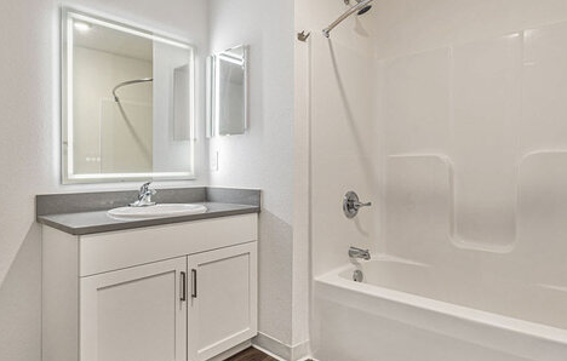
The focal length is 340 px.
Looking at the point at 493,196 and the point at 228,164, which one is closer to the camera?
the point at 493,196

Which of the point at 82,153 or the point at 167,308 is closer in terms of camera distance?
the point at 167,308

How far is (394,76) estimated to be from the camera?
244 cm

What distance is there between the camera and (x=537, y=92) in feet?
5.88

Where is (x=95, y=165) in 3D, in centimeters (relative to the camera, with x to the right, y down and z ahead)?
(-107, -9, 209)

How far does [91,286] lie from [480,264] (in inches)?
81.4

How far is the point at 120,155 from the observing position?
221 cm

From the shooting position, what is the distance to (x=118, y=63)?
2.17 meters

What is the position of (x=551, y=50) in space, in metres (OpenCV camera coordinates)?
(1.47, -0.71, 1.73)

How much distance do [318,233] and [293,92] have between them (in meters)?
0.84

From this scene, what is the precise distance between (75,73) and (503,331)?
2.43 meters

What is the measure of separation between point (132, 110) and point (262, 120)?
822 mm

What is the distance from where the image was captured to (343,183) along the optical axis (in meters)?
2.24

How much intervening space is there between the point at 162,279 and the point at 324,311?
884 mm

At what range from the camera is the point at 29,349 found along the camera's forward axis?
1842mm

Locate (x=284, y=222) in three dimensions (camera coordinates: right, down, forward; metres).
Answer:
(0.01, 0.24, 2.02)

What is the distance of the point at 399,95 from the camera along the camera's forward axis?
2413mm

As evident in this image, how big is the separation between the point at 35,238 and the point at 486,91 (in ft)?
8.59

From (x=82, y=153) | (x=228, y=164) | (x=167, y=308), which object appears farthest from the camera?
(x=228, y=164)

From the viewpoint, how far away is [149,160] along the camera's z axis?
2.34 meters

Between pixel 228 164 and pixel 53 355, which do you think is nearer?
pixel 53 355

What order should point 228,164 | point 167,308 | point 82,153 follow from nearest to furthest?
1. point 167,308
2. point 82,153
3. point 228,164

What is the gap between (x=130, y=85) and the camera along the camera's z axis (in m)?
2.23
